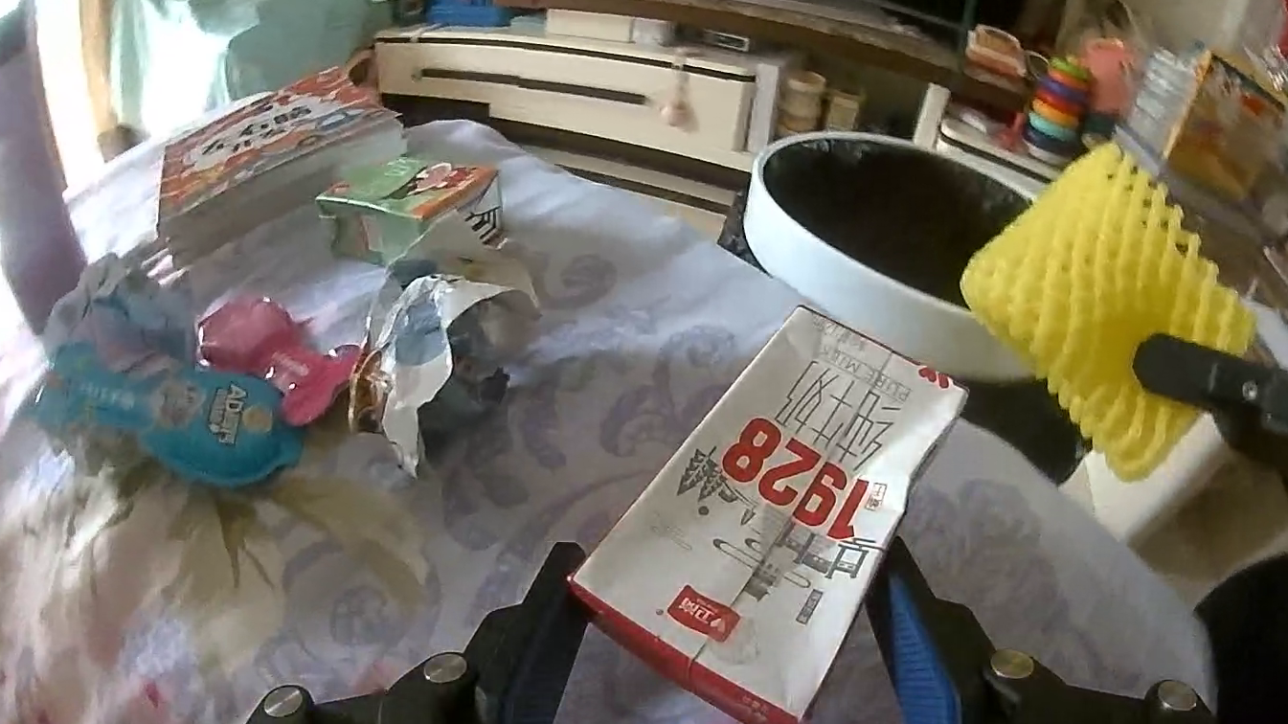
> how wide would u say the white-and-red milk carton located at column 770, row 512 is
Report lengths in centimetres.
About 4.5 centimetres.
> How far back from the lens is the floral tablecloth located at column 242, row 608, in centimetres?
About 11.4 centimetres.
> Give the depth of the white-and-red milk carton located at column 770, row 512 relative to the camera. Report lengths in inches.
About 4.4 inches.
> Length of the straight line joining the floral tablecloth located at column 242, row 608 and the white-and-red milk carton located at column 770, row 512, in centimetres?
About 14.6 centimetres.
